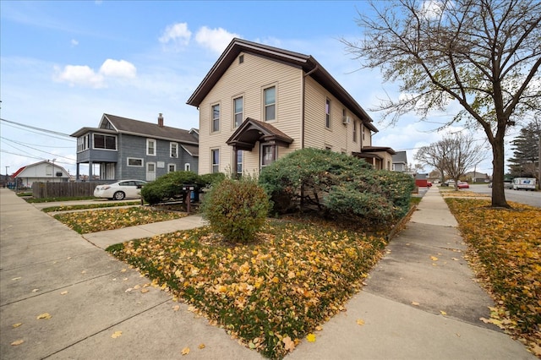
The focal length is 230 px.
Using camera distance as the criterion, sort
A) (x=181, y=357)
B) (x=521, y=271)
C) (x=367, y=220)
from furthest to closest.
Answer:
(x=367, y=220) → (x=521, y=271) → (x=181, y=357)

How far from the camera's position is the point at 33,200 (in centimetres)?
1477

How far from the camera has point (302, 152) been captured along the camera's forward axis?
26.5 ft

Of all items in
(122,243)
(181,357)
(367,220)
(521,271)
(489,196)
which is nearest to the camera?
(181,357)

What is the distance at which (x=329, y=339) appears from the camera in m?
2.21

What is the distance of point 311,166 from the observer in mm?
6672

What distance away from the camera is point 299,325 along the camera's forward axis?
7.66 feet

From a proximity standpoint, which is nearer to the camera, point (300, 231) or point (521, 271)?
point (521, 271)

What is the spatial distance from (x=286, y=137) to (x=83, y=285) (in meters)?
8.37

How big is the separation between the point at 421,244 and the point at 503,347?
11.6 feet

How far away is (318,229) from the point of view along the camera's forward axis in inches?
245

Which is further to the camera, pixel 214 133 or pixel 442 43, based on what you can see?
pixel 214 133

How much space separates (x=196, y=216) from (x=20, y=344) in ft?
20.6

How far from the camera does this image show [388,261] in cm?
436

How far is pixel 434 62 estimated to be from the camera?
30.3 ft

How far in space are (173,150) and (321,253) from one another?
2599 cm

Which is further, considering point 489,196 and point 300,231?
point 489,196

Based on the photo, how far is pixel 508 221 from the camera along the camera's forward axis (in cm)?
719

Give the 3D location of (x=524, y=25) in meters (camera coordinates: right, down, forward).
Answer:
(8.80, -5.35, 7.92)

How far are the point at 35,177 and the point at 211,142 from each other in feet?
176

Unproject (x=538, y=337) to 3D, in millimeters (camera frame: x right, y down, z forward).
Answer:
(2653, 1558, 2260)

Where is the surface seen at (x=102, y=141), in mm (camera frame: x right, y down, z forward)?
(-16479, -3777, 22453)

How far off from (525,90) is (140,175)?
28543mm
